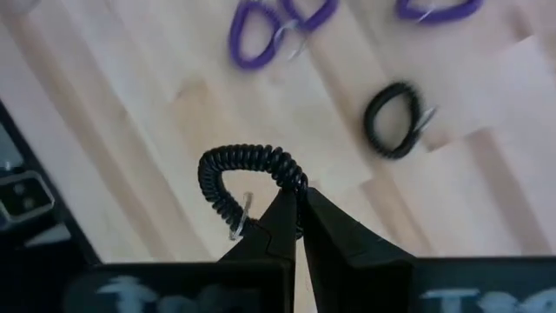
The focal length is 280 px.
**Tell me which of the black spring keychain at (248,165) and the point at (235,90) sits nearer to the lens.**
the black spring keychain at (248,165)

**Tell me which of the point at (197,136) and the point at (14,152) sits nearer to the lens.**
the point at (197,136)

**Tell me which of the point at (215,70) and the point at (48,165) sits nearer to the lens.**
the point at (215,70)

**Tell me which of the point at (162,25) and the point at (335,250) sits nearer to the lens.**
the point at (335,250)

